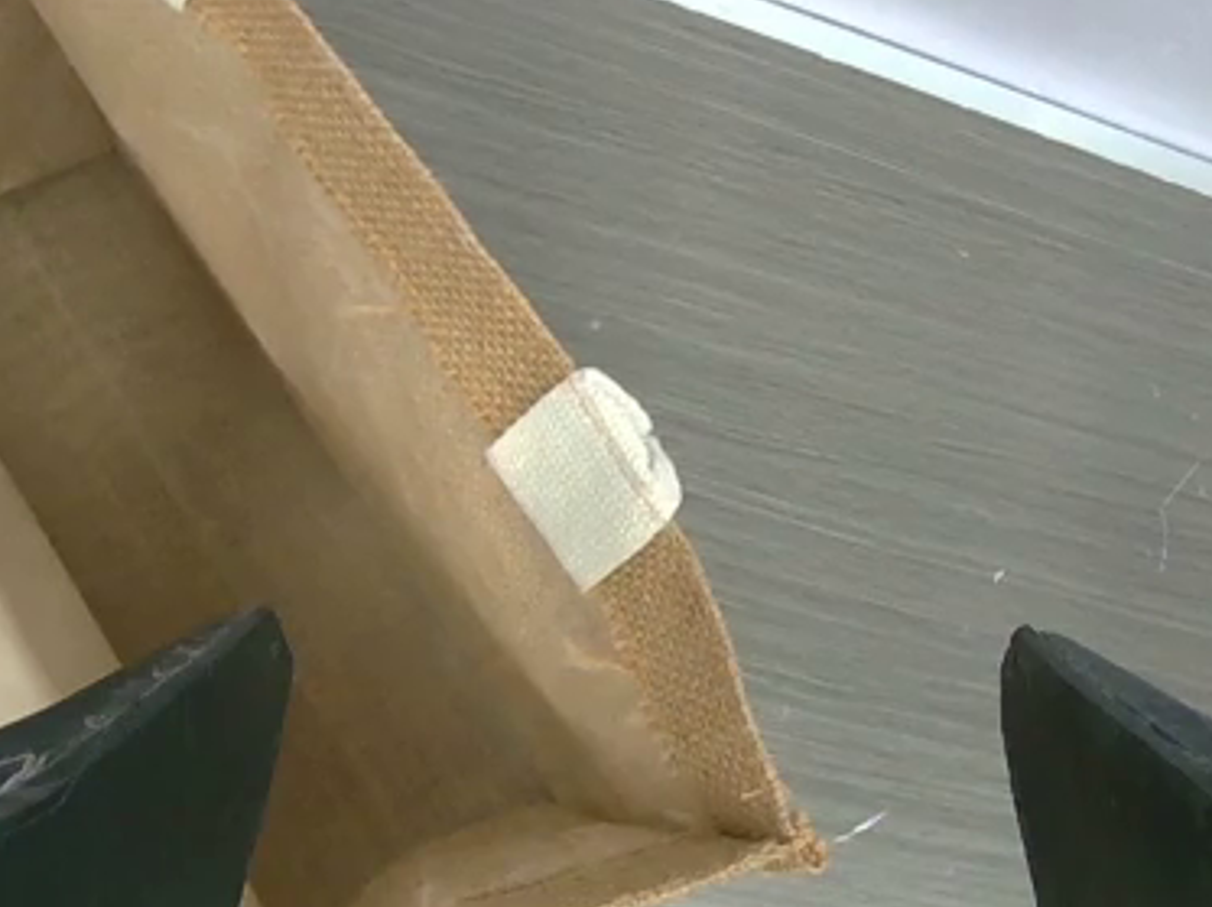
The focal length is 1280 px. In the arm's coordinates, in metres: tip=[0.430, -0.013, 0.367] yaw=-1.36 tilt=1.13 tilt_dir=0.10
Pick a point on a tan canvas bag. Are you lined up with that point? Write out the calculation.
Tan canvas bag: pixel (56, 323)
Spot straight below the gripper: (448, 749)
Error right in the image ≈ -0.152 m
Error up in the image ≈ 0.154 m
Image right, in the arm's axes = (cos(yaw), sin(yaw)) = (cos(-1.36), sin(-1.36)) = (0.209, -0.978)
Image up, in the arm's axes = (-sin(yaw), cos(yaw)) = (0.978, 0.209)
Move = error right × image right + error up × image up = -0.152 × (0.209, -0.978) + 0.154 × (0.978, 0.209) = (0.119, 0.181) m
Target = tip + move = (0.430, -0.013) + (0.119, 0.181) = (0.549, 0.168) m
Length of the move = √(0.119² + 0.181²) = 0.217 m
Lined up (within 0.02 m)? 0.217 ≥ 0.02, so no
